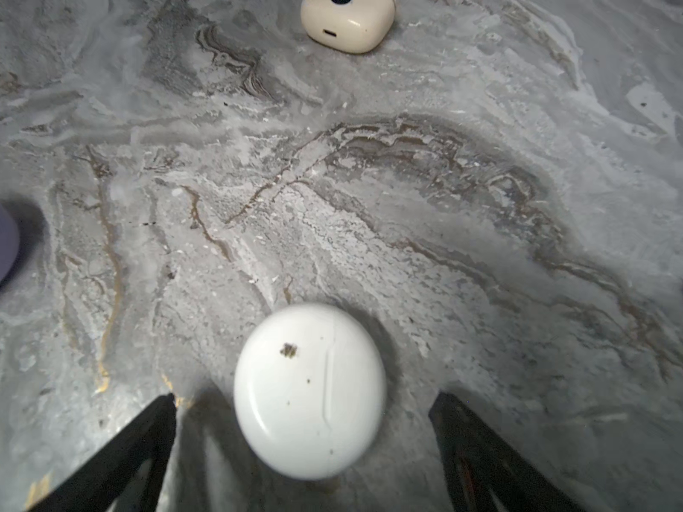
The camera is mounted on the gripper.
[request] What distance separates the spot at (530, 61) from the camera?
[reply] 0.182 m
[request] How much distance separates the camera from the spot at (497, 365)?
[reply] 0.116 m
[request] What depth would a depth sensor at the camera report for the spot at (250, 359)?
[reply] 0.090 m
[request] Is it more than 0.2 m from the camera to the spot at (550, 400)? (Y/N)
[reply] N
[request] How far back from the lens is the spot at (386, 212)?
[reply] 0.136 m
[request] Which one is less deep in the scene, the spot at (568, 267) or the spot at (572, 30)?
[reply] The spot at (568, 267)
